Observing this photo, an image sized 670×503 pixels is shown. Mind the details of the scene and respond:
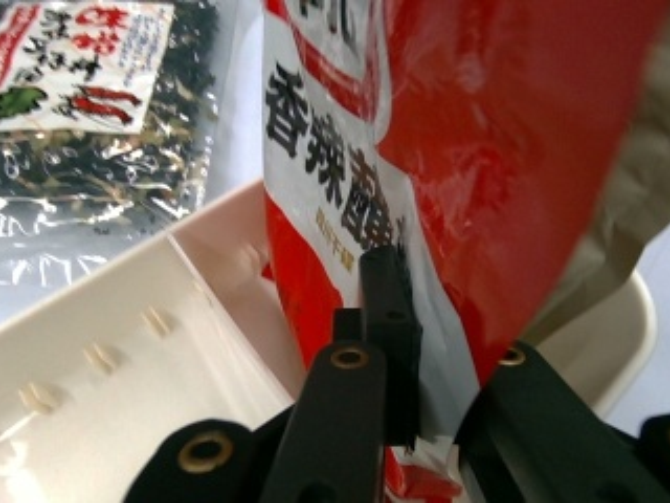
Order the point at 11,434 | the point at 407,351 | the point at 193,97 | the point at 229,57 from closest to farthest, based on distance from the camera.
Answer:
the point at 407,351
the point at 11,434
the point at 193,97
the point at 229,57

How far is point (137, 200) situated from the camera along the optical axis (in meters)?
0.226

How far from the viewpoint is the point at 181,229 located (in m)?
0.179

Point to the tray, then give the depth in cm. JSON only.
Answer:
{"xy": [74, 399], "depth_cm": 19.0}

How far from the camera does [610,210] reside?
0.088m

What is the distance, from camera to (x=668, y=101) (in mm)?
82

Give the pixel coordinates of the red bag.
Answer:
(461, 158)

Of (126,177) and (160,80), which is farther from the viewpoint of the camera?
(160,80)

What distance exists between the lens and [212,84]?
273 millimetres

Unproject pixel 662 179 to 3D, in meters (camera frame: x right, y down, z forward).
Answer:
(0.069, -0.015, 0.091)

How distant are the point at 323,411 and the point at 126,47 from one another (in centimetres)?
29.0

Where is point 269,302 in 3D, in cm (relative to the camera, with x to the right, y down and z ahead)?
(-3.0, 2.4, 21.6)

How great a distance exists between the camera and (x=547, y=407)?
0.061 meters

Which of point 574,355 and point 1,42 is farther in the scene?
point 1,42

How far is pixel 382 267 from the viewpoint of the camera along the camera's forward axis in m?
0.090

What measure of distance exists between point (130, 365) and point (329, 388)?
6.34 inches

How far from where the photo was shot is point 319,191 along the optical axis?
12.0 centimetres

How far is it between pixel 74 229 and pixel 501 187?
215 millimetres

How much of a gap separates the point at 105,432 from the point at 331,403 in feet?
0.531
